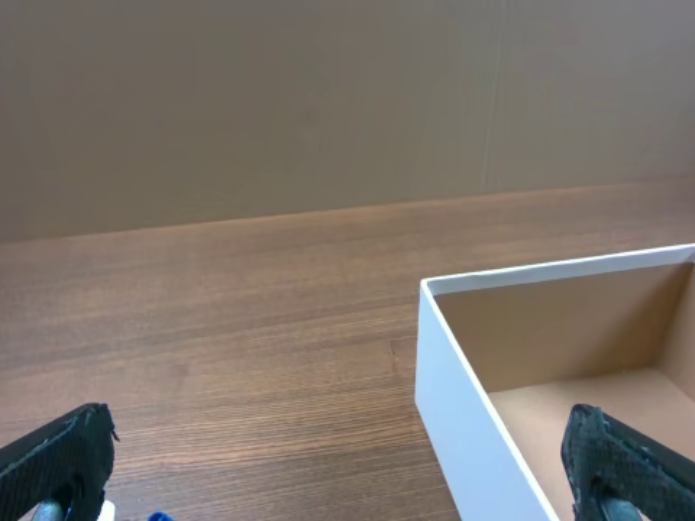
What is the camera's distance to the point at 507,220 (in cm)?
56.7

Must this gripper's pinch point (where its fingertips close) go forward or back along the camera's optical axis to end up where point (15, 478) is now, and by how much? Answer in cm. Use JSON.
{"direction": "back", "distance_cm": 2.8}

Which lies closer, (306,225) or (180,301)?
(180,301)

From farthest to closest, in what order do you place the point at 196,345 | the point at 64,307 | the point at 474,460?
the point at 64,307, the point at 196,345, the point at 474,460

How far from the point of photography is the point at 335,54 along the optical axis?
0.526 m

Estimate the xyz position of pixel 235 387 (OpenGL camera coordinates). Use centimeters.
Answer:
(-8.3, -9.4, -34.7)

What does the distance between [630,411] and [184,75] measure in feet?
1.703

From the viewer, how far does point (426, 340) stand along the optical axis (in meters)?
0.275

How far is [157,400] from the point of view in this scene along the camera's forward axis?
13.34 inches

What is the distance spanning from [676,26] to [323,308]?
54.6cm

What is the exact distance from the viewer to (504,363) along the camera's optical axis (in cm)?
31.7

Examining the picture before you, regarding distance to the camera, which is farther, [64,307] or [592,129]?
[592,129]

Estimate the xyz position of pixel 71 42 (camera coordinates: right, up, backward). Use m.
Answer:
(-0.289, 0.228, -0.484)

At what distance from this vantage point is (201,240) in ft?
1.836

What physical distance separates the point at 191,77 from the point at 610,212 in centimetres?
51.9

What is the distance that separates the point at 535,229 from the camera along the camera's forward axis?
545mm

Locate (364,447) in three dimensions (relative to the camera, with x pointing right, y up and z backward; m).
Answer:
(0.010, -0.118, -0.295)

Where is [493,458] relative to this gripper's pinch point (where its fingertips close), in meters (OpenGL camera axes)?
(0.061, -0.046, -0.096)

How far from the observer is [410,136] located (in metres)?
0.587

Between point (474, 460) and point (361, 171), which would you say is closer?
point (474, 460)

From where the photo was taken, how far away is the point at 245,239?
0.558 metres

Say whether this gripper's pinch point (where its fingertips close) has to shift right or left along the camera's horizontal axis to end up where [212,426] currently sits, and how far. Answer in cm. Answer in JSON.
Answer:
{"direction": "left", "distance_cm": 8.9}

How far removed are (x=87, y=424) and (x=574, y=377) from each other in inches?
13.01

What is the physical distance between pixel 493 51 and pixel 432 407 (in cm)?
44.3

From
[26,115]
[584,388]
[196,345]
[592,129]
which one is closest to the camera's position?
[584,388]

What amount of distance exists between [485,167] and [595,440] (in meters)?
0.576

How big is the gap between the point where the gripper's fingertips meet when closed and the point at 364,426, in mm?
228
